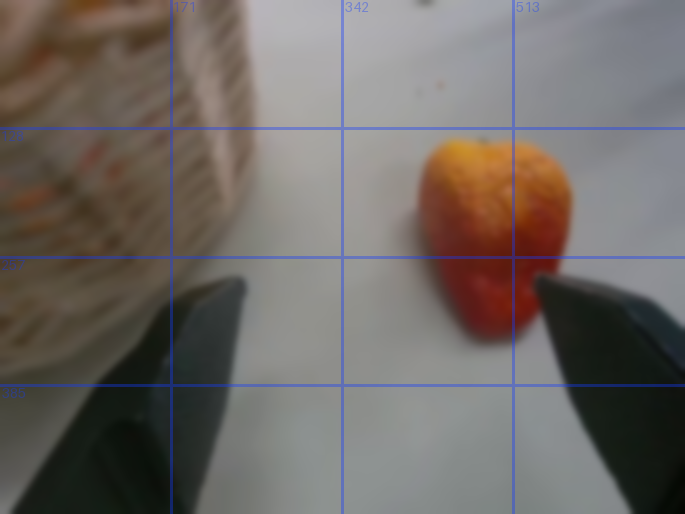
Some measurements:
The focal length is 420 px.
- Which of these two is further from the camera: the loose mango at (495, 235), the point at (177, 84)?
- The loose mango at (495, 235)
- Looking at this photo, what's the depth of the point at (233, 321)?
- 3.6 inches
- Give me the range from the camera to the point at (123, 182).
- 4.2 inches
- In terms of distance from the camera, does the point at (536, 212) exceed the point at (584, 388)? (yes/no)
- Yes
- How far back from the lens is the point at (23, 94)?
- 2.9 inches
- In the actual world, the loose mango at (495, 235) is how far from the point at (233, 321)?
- 3.6 inches
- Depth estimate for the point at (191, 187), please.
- 5.3 inches
